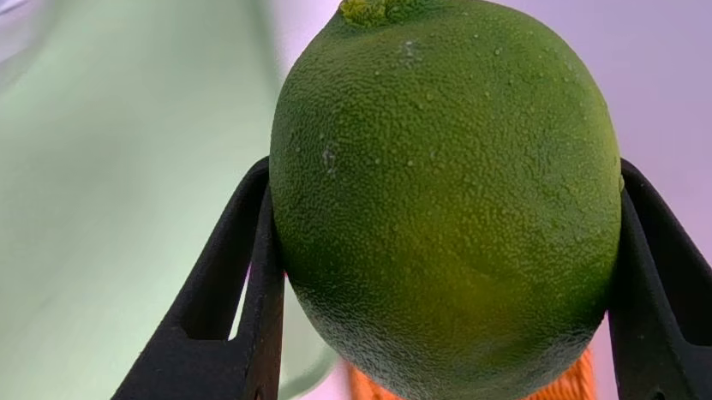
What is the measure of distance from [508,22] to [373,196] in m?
0.038

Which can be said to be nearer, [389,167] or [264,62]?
[389,167]

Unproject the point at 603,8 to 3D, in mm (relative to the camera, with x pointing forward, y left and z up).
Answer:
(334, -154, 119)

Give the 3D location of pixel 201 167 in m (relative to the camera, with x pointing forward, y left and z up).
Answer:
(0.327, 0.089, 0.019)

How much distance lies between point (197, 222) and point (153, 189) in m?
0.031

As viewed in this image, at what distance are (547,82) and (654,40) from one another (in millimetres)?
278

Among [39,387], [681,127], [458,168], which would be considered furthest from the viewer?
[681,127]

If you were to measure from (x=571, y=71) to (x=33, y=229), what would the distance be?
0.274 meters

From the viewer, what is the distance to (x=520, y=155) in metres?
0.084

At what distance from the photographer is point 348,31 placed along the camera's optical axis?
97mm

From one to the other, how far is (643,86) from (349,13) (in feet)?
0.952

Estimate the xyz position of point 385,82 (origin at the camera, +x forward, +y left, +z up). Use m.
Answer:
(0.086, -0.005, 0.018)

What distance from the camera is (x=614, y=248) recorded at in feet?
0.315

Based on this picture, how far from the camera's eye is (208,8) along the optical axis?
325 millimetres

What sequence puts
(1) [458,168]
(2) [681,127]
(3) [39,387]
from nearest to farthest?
1. (1) [458,168]
2. (3) [39,387]
3. (2) [681,127]

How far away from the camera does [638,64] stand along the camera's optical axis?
0.325 m

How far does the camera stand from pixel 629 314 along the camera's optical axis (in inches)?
3.67

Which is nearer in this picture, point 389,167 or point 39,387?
point 389,167

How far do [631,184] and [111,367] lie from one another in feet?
0.936

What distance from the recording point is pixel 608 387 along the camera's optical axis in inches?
16.51

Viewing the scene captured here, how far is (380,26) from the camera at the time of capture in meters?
0.095

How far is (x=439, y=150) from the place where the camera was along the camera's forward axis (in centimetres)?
8.3

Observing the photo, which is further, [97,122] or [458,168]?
[97,122]
